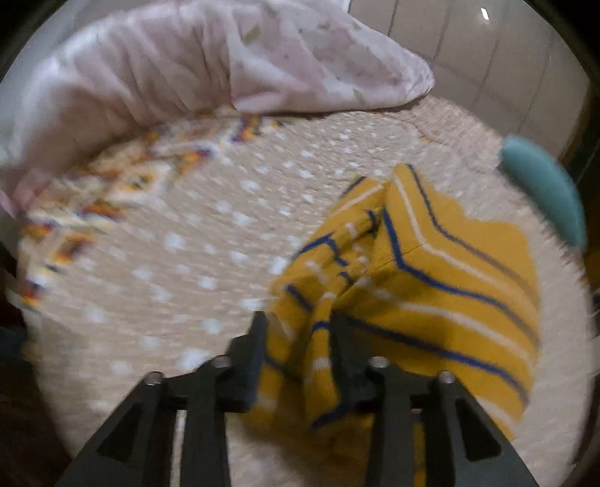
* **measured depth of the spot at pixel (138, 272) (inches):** 6.2
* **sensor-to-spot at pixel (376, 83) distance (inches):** 15.5
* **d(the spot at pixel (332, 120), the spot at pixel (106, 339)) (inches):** 17.3
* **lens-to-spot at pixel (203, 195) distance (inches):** 8.3
